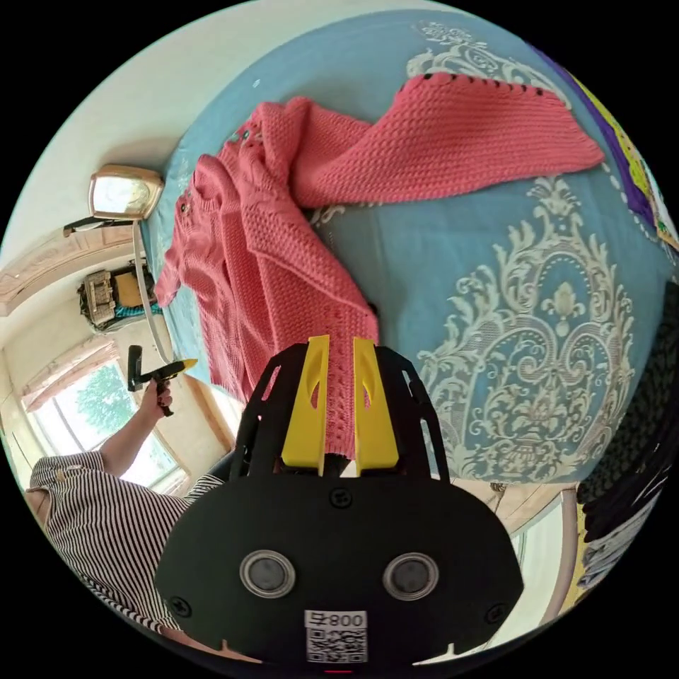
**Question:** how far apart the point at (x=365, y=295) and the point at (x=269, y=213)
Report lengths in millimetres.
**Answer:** 150

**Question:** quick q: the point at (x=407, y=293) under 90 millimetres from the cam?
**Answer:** No

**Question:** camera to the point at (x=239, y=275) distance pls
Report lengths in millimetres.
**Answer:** 272

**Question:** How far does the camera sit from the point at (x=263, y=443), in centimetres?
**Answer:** 6.2

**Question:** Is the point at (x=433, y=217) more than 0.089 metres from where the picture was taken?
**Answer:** Yes

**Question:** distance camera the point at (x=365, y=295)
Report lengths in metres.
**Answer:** 0.224

